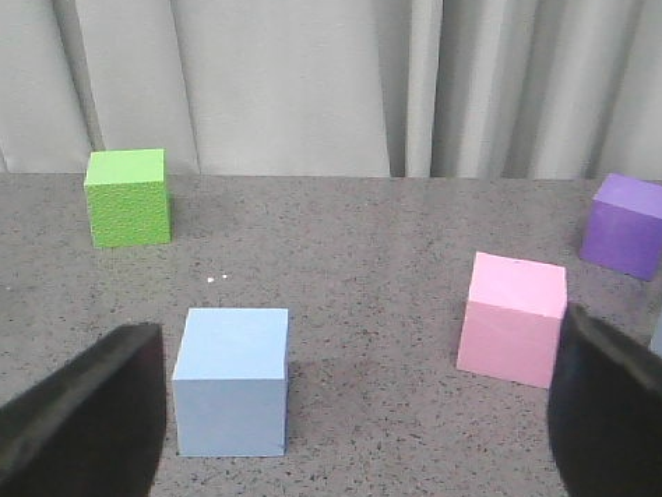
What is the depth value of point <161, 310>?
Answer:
51.5 centimeters
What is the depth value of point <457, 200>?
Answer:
67.0 centimeters
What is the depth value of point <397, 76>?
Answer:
67.4 centimeters
